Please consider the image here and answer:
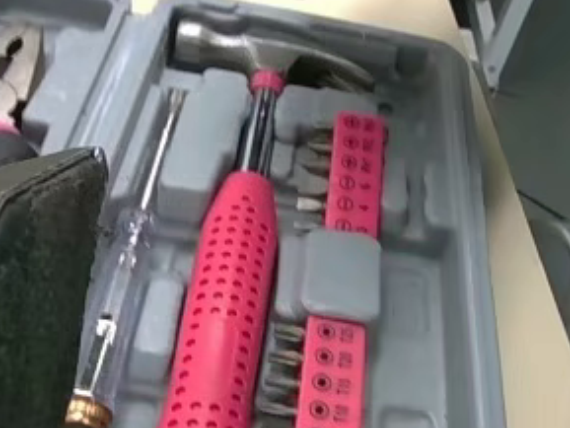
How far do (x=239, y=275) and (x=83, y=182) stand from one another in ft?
0.399

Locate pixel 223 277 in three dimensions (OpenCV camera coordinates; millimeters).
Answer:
(-16, 17, 210)

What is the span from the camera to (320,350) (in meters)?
0.199

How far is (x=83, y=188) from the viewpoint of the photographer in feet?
0.300

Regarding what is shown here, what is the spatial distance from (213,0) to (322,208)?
10.1cm

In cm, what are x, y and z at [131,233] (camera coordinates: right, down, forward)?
(-4.3, 0.6, 22.2)

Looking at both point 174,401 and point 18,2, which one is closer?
point 174,401

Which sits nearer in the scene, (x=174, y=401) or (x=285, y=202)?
(x=174, y=401)

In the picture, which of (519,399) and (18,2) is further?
(18,2)

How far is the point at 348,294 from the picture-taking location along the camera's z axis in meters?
0.211

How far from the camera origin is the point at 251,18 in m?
0.292

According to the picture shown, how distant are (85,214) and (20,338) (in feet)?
0.078

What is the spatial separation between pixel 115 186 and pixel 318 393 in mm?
87

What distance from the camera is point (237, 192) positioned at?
0.765ft

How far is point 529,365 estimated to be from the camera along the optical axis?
0.222 meters

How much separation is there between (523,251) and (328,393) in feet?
0.326

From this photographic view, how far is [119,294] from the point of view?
0.206 meters

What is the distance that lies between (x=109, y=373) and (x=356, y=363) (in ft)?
0.201

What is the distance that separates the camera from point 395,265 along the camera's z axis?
23.2 centimetres

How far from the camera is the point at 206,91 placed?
0.881ft

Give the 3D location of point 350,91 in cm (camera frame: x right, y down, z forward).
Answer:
(2.4, -4.4, 28.0)
